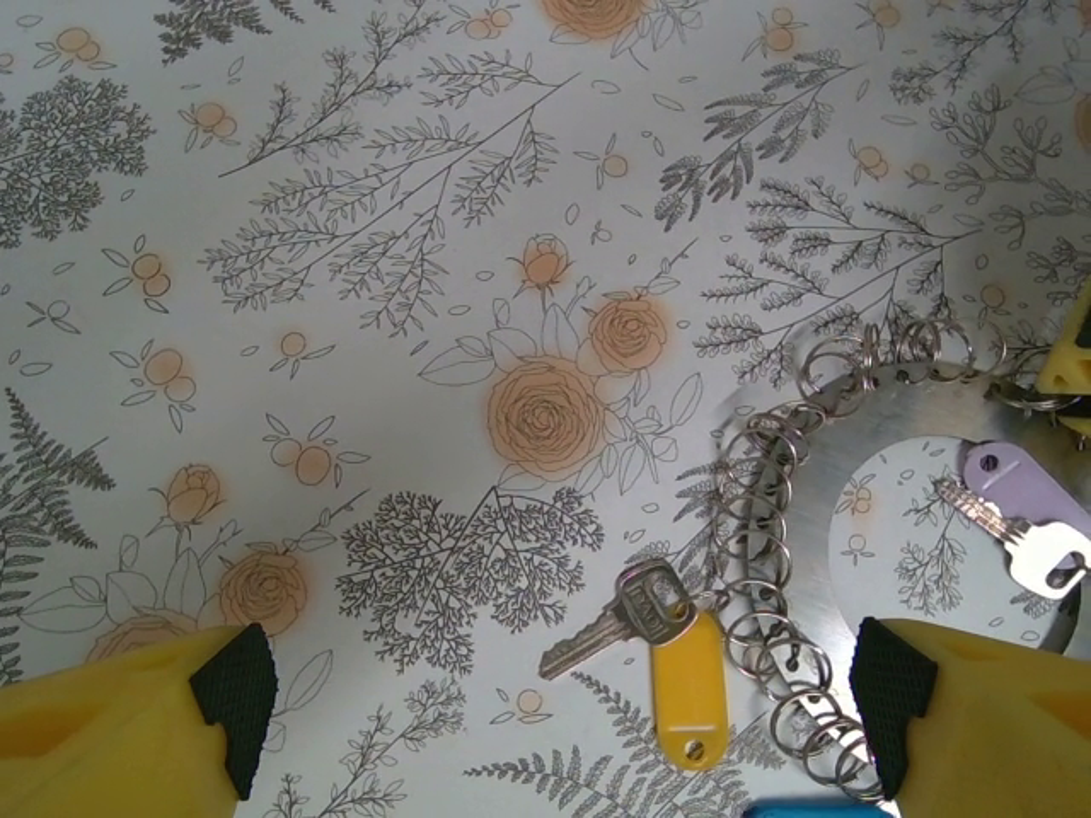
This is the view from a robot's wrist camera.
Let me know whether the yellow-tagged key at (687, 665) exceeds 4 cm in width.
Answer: No.
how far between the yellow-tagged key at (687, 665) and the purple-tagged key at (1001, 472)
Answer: 13.0 cm.
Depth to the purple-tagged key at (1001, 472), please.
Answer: 23.0 cm.
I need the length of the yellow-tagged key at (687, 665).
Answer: 4.1 cm.
